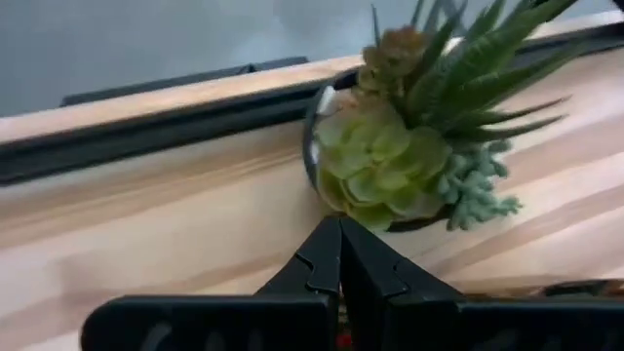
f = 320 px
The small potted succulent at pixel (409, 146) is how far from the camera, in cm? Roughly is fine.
It's about 16 centimeters away.
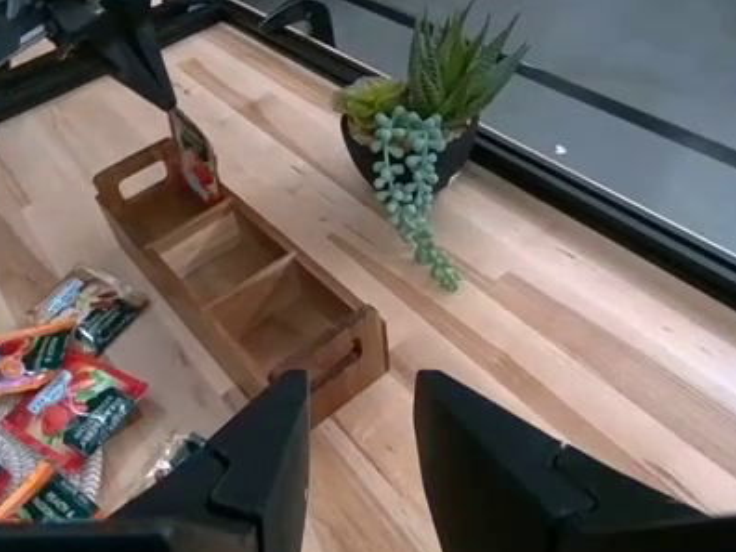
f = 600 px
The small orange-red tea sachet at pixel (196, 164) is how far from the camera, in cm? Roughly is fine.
It's about 43 centimeters away.
